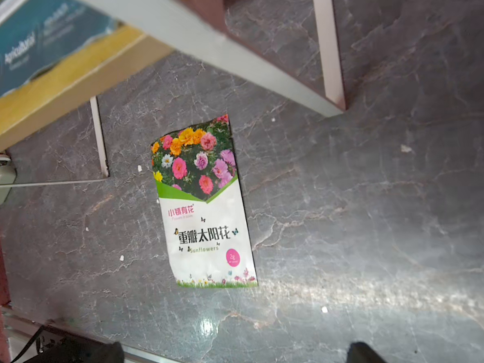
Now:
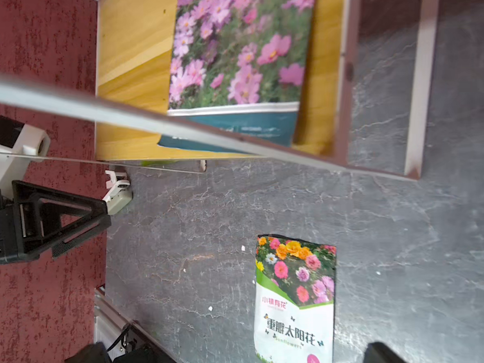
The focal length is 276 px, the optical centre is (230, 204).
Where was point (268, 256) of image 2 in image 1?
[164, 159]
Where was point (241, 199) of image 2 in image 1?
[126, 112]
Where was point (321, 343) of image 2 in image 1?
[236, 231]
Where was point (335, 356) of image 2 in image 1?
[252, 238]
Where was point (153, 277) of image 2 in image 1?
[57, 256]
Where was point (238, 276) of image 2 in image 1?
[141, 204]
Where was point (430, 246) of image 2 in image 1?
[314, 60]
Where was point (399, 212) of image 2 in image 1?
[278, 39]
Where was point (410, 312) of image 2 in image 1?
[311, 145]
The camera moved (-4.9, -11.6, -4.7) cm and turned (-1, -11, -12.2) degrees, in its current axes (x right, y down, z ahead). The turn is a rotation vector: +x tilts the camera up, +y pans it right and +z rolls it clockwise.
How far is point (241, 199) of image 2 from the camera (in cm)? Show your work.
Same point in image 1: (126, 112)
Lens distortion: small, but non-square pixels can throw off triangulation
Depth ~ 38.2 cm
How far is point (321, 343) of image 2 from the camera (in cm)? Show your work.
Same point in image 1: (236, 231)
Lens distortion: small, but non-square pixels can throw off triangulation
Depth ~ 30.1 cm
